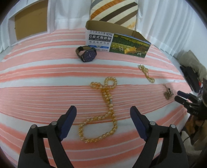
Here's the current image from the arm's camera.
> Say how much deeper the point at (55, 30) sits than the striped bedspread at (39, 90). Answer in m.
0.290
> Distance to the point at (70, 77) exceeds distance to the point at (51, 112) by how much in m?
0.058
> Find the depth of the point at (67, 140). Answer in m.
0.094
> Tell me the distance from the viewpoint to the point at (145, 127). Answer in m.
0.064
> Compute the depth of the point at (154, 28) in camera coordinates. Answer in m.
0.517
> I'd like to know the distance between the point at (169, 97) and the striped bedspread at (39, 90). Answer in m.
0.377
